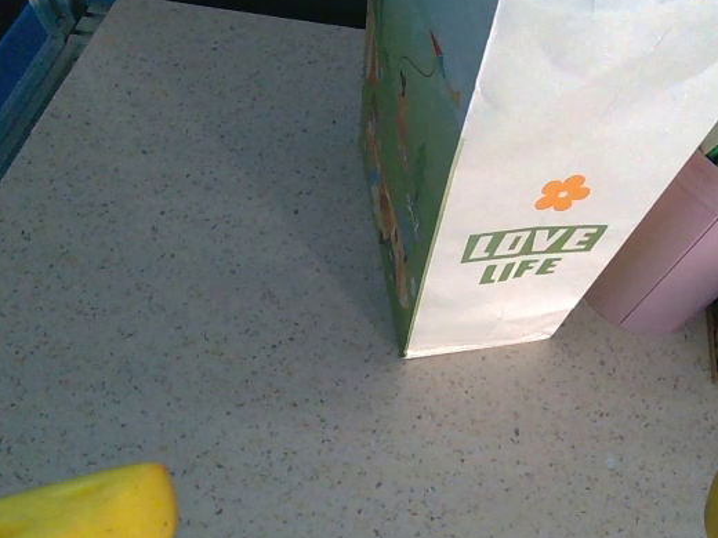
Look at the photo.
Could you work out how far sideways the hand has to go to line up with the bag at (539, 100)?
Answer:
Right by 3.4 cm.
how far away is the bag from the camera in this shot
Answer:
Around 18.6 cm.
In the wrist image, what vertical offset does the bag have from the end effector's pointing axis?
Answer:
Up by 5.0 cm.
